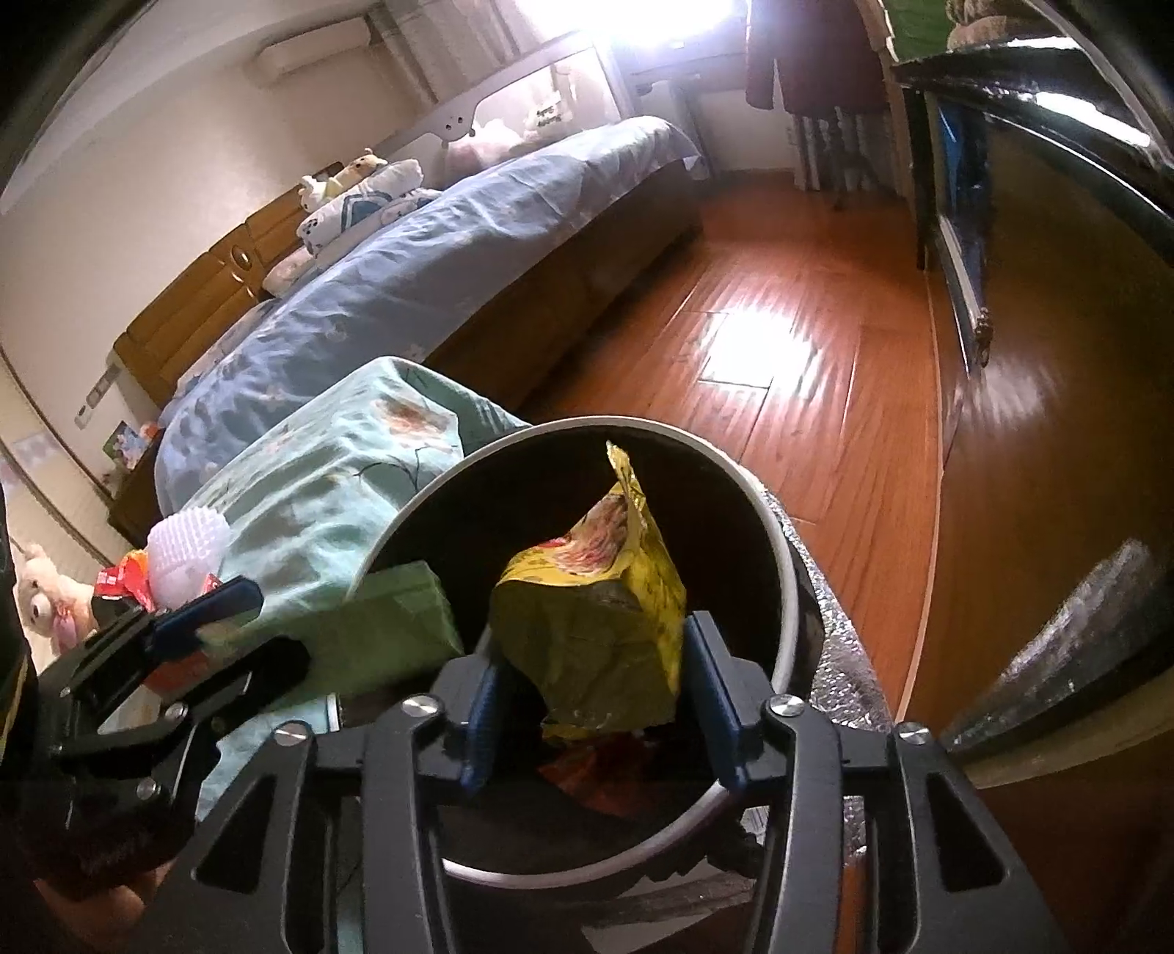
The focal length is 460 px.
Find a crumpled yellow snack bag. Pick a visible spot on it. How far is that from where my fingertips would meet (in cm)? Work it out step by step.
Where the fingertips would meet: pixel (599, 630), depth ≈ 12.9 cm
Crumpled yellow snack bag: pixel (602, 624), depth ≈ 9.8 cm
Ahead = object depth - fingertip depth = 9.8 - 12.9 = -3.1 cm
Right of the fingertips ≈ 0.1 cm
Down from the fingertips ≈ -1.0 cm
Straight-line distance = √(ahead² + right² + down²) = √((-3.1)² + 0.1² + (-1.0)²) = 3.3 cm
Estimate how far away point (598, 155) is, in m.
0.929
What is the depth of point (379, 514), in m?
0.249
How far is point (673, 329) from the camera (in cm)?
107.5
